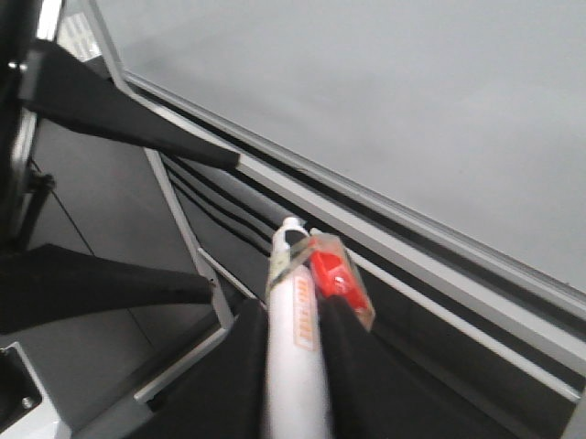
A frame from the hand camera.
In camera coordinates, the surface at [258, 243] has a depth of 673 millimetres.
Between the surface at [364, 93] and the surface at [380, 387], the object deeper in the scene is the surface at [364, 93].
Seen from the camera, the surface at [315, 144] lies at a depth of 434 millimetres.
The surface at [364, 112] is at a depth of 355 millimetres.
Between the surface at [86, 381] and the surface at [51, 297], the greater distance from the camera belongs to the surface at [86, 381].
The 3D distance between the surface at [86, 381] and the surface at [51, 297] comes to 1032 millimetres.
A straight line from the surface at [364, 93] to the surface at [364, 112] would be 15 millimetres long.
